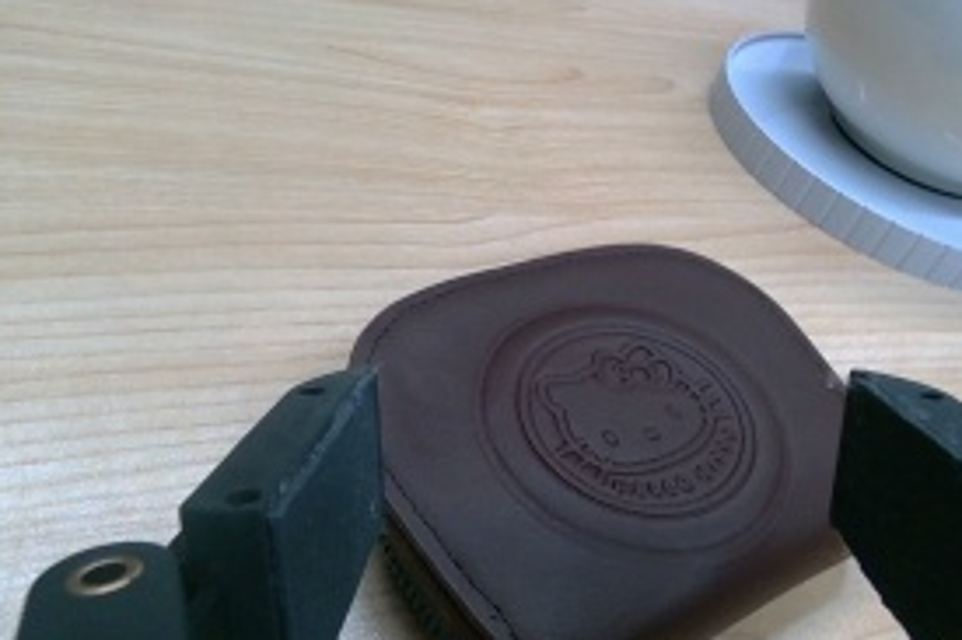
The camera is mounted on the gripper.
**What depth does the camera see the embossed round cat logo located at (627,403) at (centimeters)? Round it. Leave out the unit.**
15

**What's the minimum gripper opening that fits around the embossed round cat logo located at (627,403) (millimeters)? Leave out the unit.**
46

